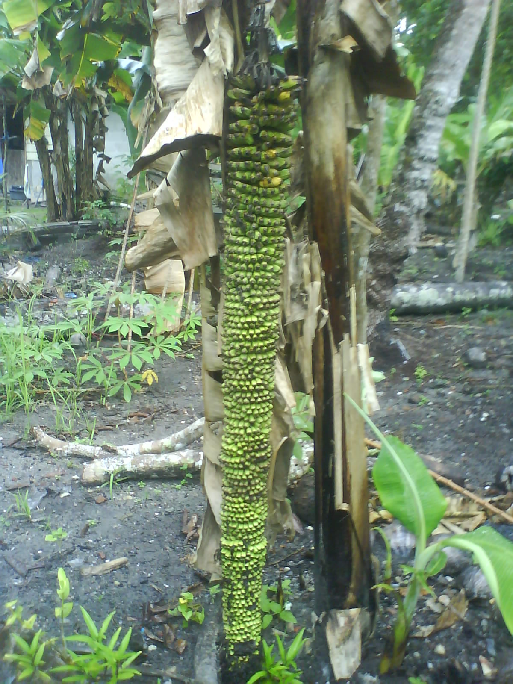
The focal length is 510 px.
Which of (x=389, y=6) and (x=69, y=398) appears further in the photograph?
(x=69, y=398)

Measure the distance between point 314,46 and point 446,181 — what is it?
2.13 metres

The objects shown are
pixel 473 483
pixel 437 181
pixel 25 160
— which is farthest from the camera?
pixel 25 160

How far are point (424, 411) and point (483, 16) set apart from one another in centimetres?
156

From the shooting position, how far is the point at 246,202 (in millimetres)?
758

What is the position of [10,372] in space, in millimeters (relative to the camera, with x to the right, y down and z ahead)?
(-1071, 135, 2205)

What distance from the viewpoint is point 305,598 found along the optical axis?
1240 millimetres

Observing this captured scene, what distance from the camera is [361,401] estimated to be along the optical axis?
39.5 inches

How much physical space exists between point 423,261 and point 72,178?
4053mm

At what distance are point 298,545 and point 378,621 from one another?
1.06 ft

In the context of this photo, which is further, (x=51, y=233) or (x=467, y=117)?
(x=51, y=233)

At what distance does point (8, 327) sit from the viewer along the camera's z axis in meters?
2.32

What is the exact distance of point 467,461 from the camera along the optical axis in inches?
68.6

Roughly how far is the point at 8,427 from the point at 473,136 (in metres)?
2.10

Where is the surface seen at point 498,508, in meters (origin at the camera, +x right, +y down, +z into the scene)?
(0.71, 0.49, 1.50)

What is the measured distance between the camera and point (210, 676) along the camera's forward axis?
1020 mm

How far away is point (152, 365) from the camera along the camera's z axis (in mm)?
2764

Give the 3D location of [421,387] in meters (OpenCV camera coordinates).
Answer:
(0.72, 0.20, 2.20)

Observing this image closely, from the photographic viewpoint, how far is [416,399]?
2.13 m

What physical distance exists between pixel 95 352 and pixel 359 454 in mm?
1852

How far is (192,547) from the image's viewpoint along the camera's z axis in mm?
1452

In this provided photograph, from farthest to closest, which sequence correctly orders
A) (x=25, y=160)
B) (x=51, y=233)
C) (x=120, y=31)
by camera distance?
(x=25, y=160)
(x=51, y=233)
(x=120, y=31)

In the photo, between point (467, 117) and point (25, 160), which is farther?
point (25, 160)
